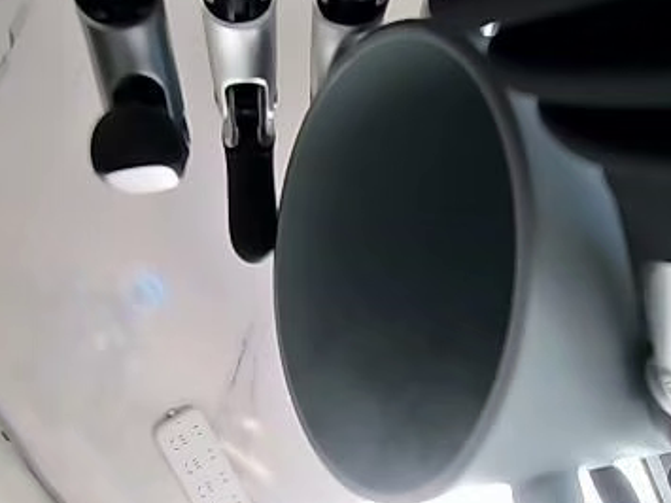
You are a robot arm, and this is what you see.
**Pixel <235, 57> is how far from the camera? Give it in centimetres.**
13.4 centimetres.

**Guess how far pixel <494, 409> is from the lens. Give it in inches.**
3.1 inches.

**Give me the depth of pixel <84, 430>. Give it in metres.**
0.668 metres.

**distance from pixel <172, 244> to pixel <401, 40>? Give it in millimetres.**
683 millimetres.

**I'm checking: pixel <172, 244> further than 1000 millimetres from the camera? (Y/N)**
N.

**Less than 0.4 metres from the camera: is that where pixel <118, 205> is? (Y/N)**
N.

